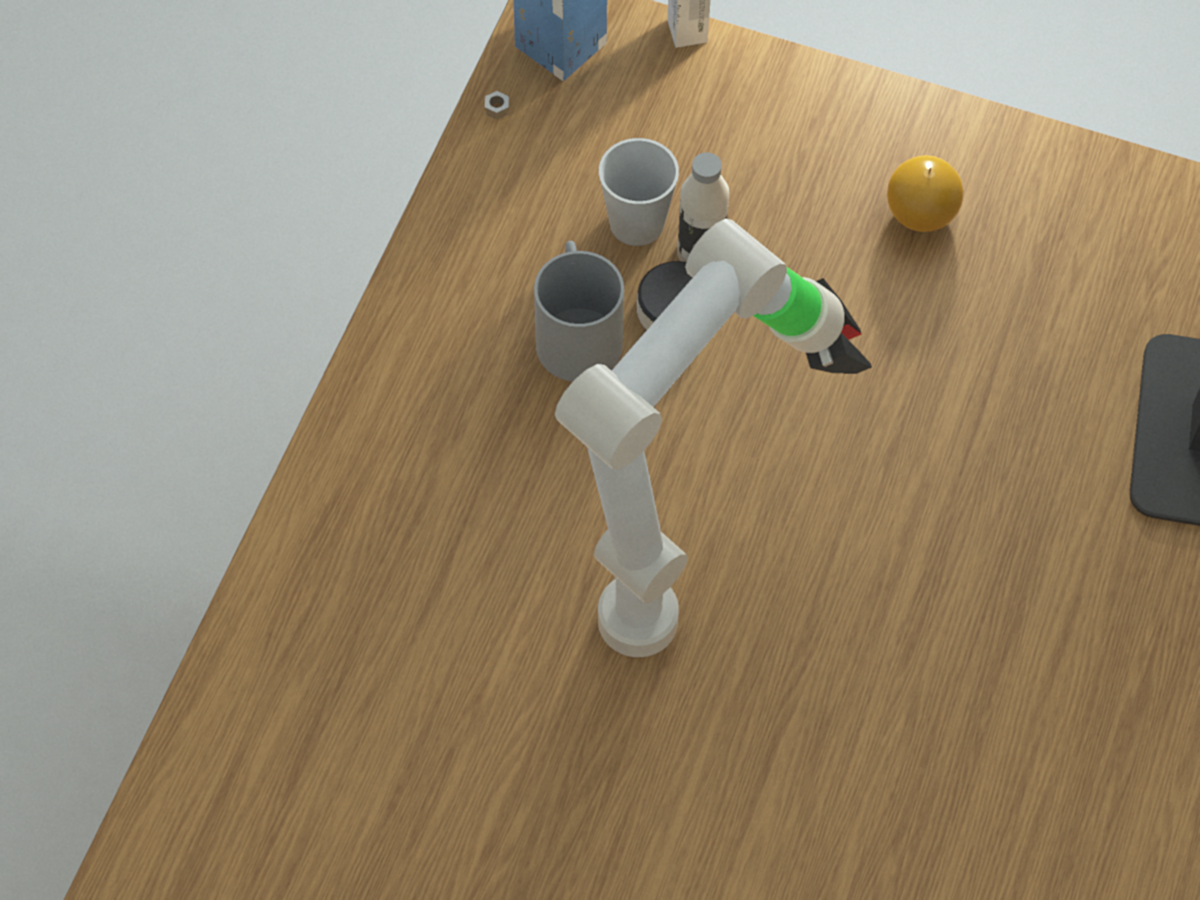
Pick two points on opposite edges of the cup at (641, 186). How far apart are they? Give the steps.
Physical size: about 11.0 cm
Edges: (632, 139), (653, 240)
Size in pixels = sqrt((653 - 632)^2 + (240 - 139)^2) = 103 px
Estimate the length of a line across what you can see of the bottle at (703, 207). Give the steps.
Physical size: about 4.9 cm
Edges: (680, 206), (727, 209)
Size in pixels = sqrt((727 - 680)^2 + (209 - 206)^2) = 47 px
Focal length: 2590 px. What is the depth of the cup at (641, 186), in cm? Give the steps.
Depth = focal length * physical size / size in pixels = 2590 * 11.0 / 103 = 276.6 cm
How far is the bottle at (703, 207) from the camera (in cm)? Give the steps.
Depth = focal length * physical size / size in pixels = 2590 * 4.9 / 47 = 270.0 cm
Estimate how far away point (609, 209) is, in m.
2.748
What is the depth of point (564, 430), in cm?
267.9
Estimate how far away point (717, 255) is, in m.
2.246
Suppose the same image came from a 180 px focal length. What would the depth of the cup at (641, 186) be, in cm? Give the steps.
Depth = focal length * physical size / size in pixels = 180 * 11.0 / 103 = 19.2 cm
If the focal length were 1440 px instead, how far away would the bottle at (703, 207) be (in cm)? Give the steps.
Depth = focal length * physical size / size in pixels = 1440 * 4.9 / 47 = 150.1 cm
